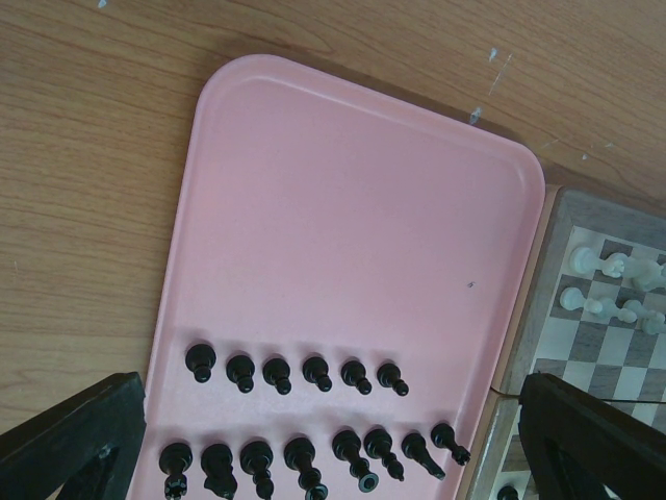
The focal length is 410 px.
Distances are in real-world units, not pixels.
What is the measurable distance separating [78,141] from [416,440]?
26.7 cm

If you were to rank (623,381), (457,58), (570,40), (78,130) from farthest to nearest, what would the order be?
(623,381) → (570,40) → (457,58) → (78,130)

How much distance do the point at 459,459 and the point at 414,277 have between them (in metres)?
0.126

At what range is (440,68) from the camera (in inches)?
9.38

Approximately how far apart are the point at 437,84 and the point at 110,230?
19.6cm

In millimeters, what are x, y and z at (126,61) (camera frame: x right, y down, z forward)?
(-93, -87, 185)

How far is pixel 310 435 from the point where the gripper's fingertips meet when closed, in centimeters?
17.8

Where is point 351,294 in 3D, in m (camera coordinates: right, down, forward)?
(0.013, 0.025, 0.245)

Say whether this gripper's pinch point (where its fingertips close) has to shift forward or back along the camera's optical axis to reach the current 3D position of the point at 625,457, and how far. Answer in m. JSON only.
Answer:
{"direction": "back", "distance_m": 0.033}

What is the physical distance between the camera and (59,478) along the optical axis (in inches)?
2.65

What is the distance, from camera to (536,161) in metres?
0.258

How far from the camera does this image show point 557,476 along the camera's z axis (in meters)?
0.080

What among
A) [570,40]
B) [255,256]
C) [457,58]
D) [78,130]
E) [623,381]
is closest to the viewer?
[78,130]

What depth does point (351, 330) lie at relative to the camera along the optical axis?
249 millimetres

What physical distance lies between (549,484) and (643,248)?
0.929ft

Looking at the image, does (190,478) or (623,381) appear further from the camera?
(623,381)

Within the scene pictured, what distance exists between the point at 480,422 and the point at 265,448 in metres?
0.150

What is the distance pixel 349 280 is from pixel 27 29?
0.192 m

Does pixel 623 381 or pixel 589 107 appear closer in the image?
pixel 589 107

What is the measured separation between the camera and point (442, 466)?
11.64 inches

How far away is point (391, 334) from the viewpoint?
0.852ft

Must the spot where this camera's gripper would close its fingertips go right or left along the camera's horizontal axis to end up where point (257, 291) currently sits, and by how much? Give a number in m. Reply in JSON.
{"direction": "left", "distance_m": 0.040}

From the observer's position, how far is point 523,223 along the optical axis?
272mm

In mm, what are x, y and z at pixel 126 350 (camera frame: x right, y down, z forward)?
(-105, 51, 209)

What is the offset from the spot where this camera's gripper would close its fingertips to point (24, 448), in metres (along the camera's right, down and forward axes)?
(-0.046, -0.005, -0.035)

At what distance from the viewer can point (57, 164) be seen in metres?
0.183

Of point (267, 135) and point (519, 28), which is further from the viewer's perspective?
point (519, 28)
